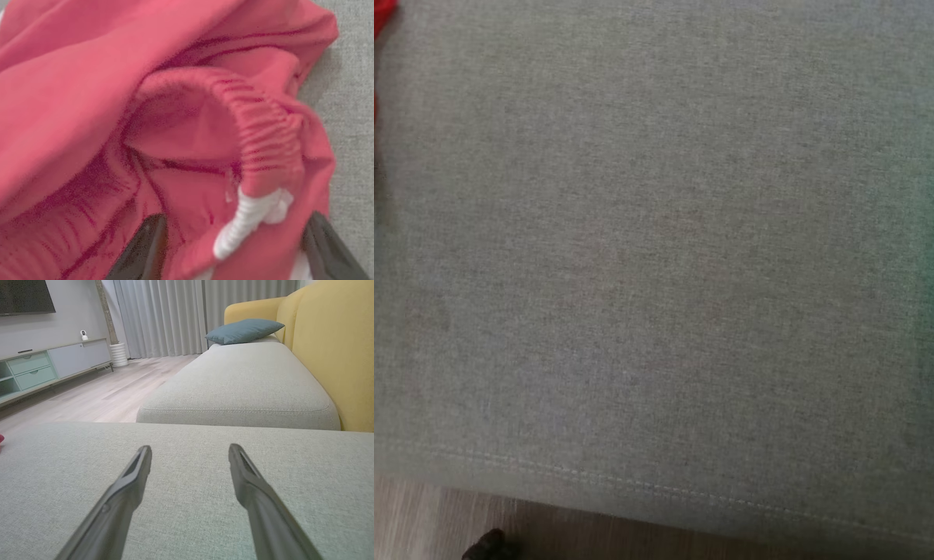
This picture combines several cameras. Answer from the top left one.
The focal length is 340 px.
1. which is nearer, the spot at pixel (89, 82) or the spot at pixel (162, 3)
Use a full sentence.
Out of the spot at pixel (89, 82) and the spot at pixel (162, 3), closest to the camera is the spot at pixel (89, 82).
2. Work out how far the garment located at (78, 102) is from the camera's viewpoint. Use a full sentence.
Relative to the camera, the garment located at (78, 102) sits at a depth of 9.9 cm.
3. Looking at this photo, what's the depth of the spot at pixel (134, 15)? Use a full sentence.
From the lens, the spot at pixel (134, 15) is about 14.4 cm away.
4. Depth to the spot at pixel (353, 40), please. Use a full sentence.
Seen from the camera, the spot at pixel (353, 40) lies at a depth of 15.3 cm.
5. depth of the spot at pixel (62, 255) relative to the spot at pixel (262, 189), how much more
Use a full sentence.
Along the optical axis, the spot at pixel (62, 255) is offset behind the spot at pixel (262, 189) by 2.2 cm.
